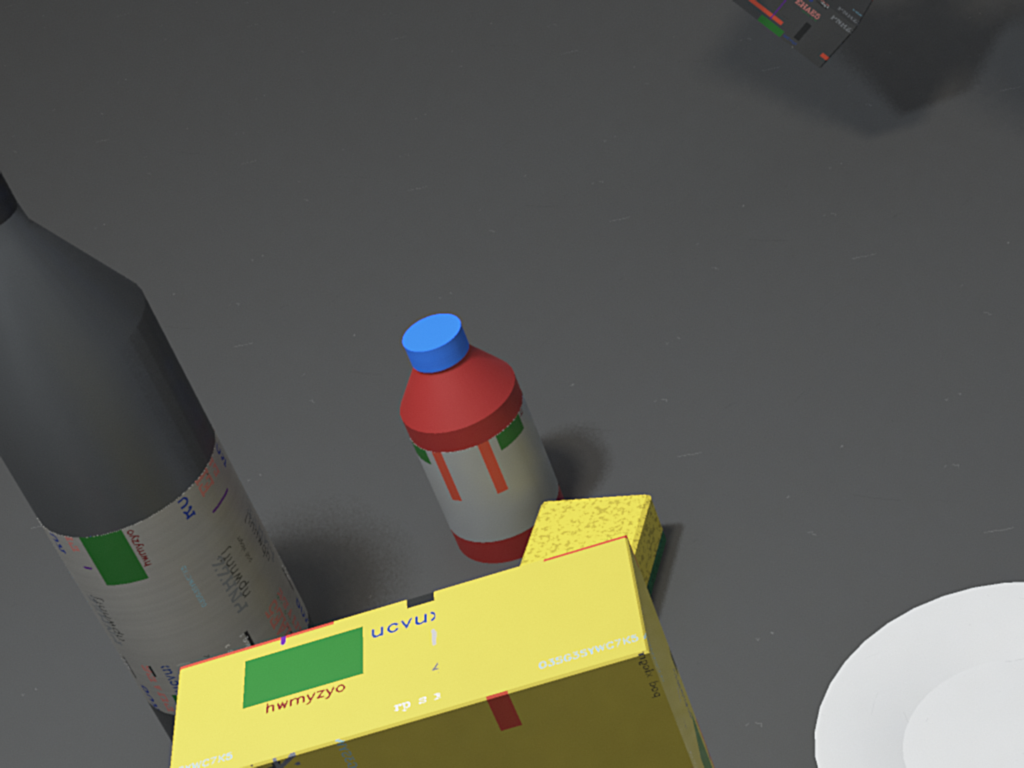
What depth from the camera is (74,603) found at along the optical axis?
109.6 cm

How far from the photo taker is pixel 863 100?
125.9 centimetres

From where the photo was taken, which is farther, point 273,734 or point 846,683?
point 846,683

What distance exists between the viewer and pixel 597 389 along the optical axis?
1101mm

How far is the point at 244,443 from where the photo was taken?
3.840 ft

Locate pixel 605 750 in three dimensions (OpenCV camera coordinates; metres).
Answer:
(0.031, 0.120, 0.643)

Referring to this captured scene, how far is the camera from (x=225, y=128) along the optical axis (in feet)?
5.03

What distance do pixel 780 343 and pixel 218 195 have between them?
0.53m

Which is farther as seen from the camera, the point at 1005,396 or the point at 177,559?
the point at 1005,396

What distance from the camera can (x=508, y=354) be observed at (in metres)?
1.16

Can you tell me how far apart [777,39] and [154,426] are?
66.7 cm

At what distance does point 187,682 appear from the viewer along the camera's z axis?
679 millimetres

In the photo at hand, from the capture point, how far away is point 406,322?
4.005 ft

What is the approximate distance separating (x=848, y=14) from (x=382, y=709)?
625mm

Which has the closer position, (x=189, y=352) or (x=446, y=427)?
(x=446, y=427)

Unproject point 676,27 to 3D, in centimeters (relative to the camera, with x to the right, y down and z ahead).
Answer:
(11.9, -25.8, 142.5)

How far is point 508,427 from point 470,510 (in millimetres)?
50
